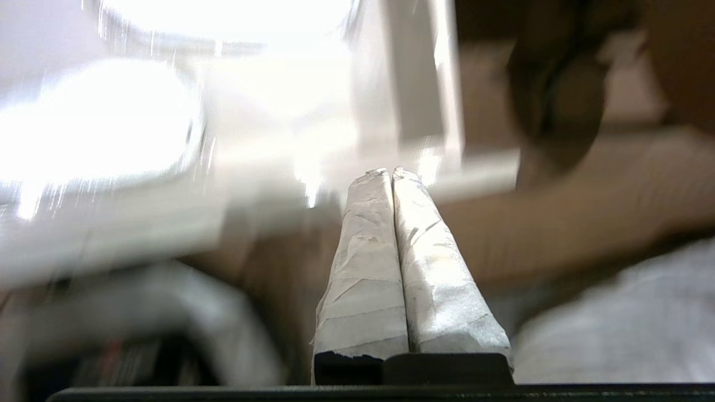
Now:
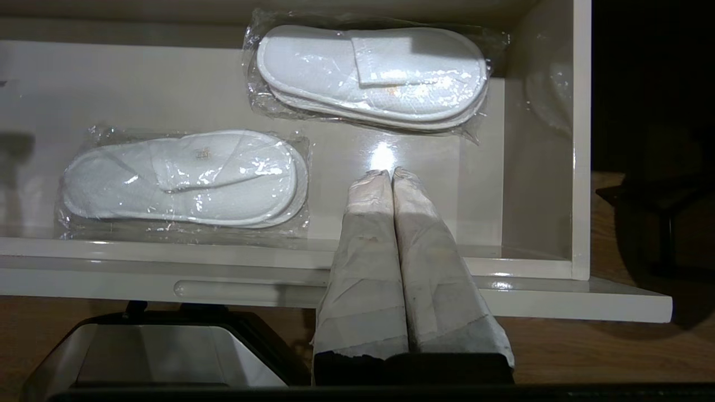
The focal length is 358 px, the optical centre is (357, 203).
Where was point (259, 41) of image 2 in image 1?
out of view
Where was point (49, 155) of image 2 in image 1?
out of view
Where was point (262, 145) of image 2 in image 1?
[138, 68]
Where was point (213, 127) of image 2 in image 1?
[73, 56]
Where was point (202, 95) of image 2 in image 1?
[42, 17]
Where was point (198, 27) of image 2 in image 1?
out of view
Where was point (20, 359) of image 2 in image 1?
out of view
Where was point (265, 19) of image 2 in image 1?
out of view
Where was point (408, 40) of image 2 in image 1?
out of view
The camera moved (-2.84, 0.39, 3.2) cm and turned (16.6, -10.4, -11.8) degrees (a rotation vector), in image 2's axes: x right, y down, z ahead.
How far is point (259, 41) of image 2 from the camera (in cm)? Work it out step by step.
In image 1: out of view, so can't triangulate
Depth ≈ 42.5 cm
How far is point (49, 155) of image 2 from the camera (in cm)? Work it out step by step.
In image 1: out of view, so can't triangulate
Depth ≈ 43.2 cm
